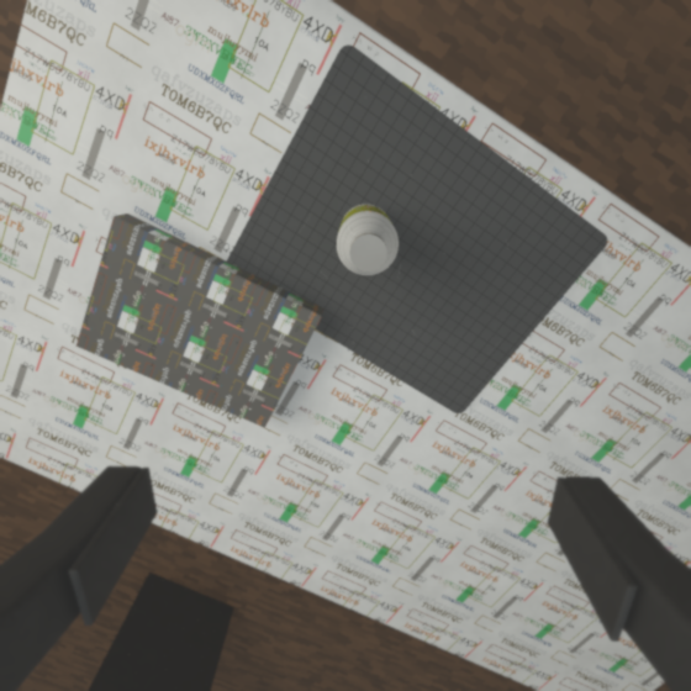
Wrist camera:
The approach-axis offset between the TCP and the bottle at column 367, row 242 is 28 cm.
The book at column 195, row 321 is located 44 cm from the end effector's fingertips.
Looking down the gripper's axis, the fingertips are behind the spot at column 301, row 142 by 42 cm.
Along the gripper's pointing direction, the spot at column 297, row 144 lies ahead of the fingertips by 42 cm.
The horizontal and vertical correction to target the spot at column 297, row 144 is 6 cm left and 9 cm up.
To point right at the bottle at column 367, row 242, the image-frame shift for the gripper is up.
